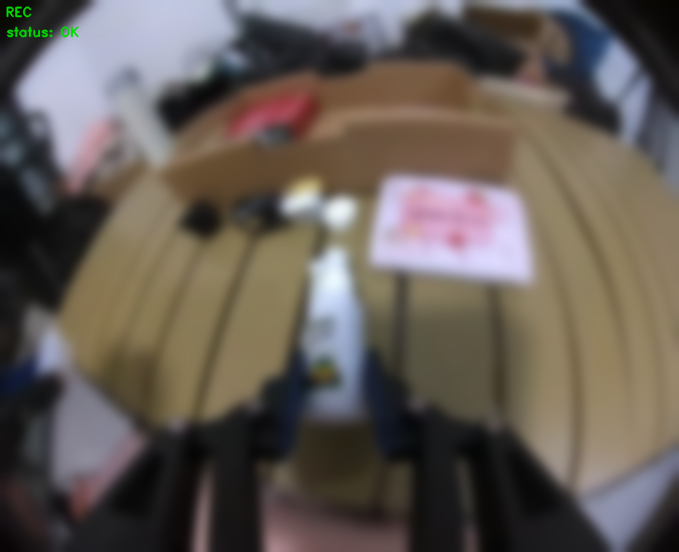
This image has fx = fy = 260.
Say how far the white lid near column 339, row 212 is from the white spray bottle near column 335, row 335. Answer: 0.108 metres.
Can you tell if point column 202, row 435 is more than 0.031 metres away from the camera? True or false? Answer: True.
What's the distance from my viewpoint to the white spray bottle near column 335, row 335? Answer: 0.105 metres.
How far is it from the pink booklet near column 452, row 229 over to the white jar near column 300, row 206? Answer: 0.102 metres.
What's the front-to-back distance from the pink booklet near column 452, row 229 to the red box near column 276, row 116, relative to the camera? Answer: 0.108 metres.
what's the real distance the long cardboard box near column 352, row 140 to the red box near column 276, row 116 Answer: 0.157 metres.
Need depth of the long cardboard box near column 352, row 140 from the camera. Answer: 0.161 metres.
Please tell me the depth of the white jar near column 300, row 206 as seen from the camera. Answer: 0.175 metres.
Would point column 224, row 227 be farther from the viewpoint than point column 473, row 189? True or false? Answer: True.
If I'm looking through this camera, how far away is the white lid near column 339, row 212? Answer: 0.184 metres.
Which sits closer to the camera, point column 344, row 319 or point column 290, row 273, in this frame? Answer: Point column 344, row 319.
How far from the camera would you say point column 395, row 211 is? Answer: 0.159 metres.
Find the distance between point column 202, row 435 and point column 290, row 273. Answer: 0.125 metres.
